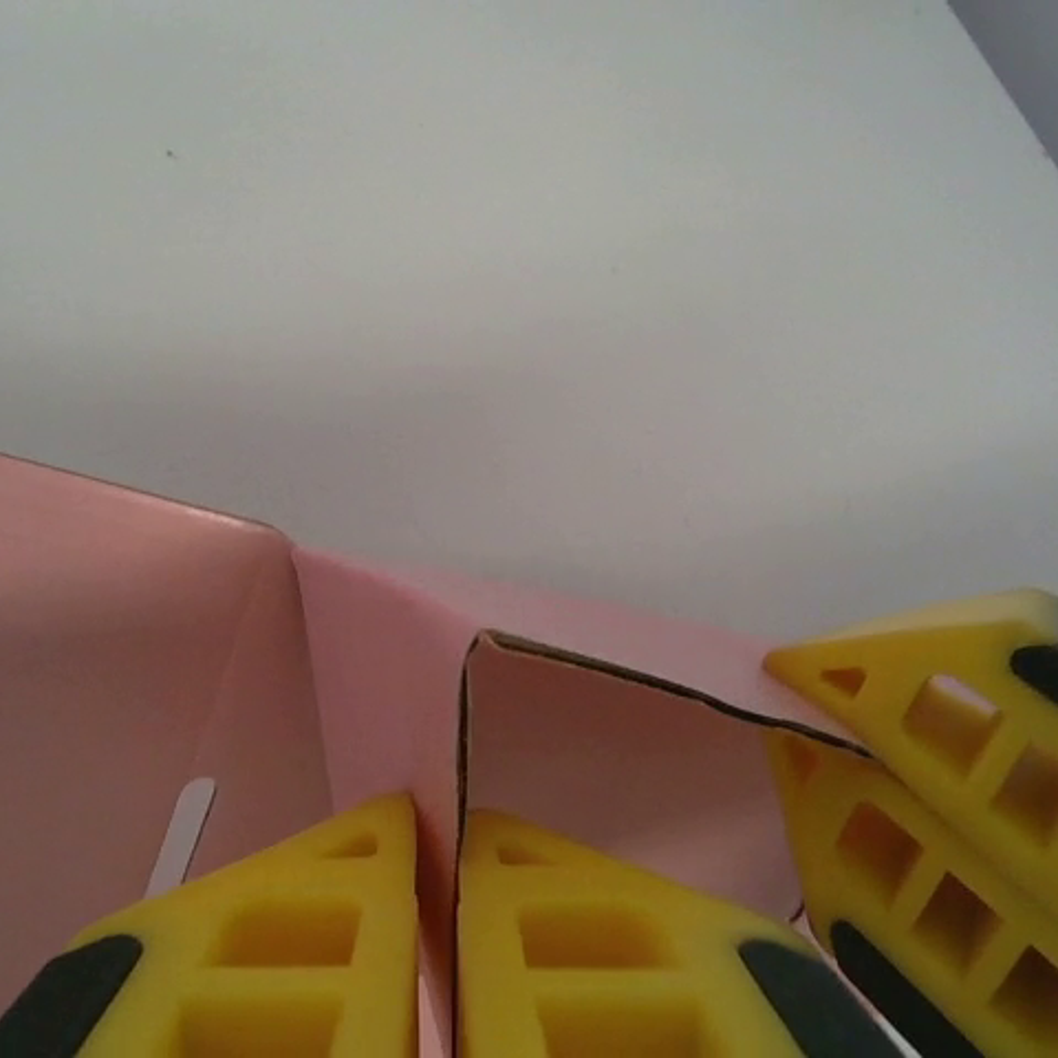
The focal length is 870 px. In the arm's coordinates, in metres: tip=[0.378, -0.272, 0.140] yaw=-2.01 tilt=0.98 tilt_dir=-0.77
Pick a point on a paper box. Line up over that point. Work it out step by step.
Paper box: pixel (1, 651)
Where the gripper would land: (216, 892)
Gap right in the picture ~ -0.055 m
Gap up in the picture ~ 0.049 m
Picture right, in the arm's axes = (cos(yaw), sin(yaw)) = (cos(-2.01), sin(-2.01)) = (-0.425, -0.905)
Picture up, in the arm's axes = (-sin(yaw), cos(yaw)) = (0.905, -0.425)
Move = gap right * picture right + gap up * picture up = -0.055 * (-0.425, -0.905) + 0.049 * (0.905, -0.425) = (0.068, 0.029) m
Target = tip + move = (0.378, -0.272) + (0.068, 0.029) = (0.446, -0.243) m
Length of the move = sqrt(0.068**2 + 0.029**2) = 0.074 m
Already lined up (within 0.02 m)? 0.074 >= 0.02, so no
